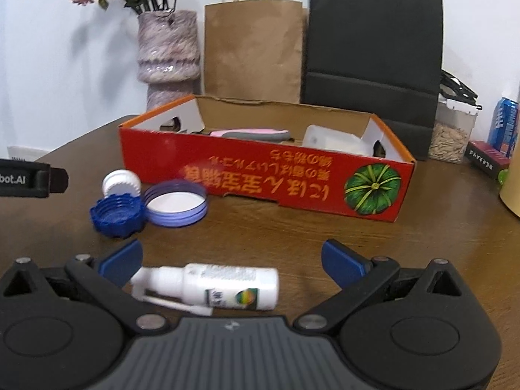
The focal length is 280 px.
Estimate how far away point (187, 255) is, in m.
0.224
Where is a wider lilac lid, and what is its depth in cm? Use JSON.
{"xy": [176, 202], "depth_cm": 28.6}
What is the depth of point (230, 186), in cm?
29.8
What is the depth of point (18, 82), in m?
0.778
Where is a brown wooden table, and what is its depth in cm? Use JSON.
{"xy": [269, 235], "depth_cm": 25.0}
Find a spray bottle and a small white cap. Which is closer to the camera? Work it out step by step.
Spray bottle: pixel (221, 286), depth ≈ 16.5 cm
Small white cap: pixel (120, 183), depth ≈ 26.4 cm
Compare the depths: 16.5 < 26.4
Closer to the camera: spray bottle
